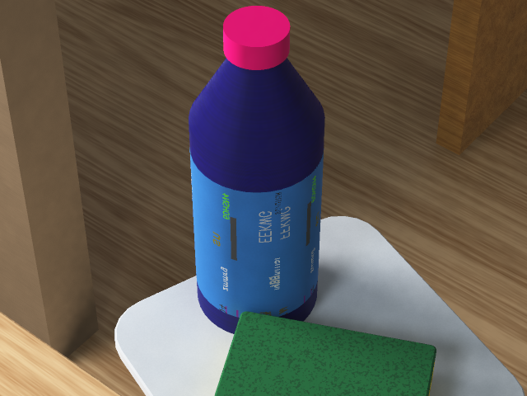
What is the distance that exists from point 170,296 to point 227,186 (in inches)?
4.55

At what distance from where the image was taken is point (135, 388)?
6.491ft

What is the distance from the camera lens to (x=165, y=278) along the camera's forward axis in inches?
83.89

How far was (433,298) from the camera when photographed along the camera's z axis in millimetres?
723

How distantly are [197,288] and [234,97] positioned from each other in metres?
0.148

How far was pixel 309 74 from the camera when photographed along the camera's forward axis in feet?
8.158

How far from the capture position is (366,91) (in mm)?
2452

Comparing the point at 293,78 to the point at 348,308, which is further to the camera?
the point at 348,308

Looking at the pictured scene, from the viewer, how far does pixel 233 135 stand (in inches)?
24.13

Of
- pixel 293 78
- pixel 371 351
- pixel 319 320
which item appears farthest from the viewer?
pixel 319 320

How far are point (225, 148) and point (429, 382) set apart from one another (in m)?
0.154

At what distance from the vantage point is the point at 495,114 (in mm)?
2379

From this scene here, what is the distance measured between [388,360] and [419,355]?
16 mm

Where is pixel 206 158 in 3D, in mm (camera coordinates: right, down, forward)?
(-27, -18, 626)

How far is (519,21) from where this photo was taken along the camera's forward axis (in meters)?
2.267

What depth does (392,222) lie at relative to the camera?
221.9 cm

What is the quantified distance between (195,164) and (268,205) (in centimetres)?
4.0

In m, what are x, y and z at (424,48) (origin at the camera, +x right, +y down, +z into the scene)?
(0.305, -0.283, 2.542)

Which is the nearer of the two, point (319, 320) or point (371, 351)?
point (371, 351)

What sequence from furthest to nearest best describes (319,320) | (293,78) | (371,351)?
1. (319,320)
2. (371,351)
3. (293,78)

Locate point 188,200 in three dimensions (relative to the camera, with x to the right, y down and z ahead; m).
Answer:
(-0.125, 0.005, 2.253)

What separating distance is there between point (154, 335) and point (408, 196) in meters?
1.587
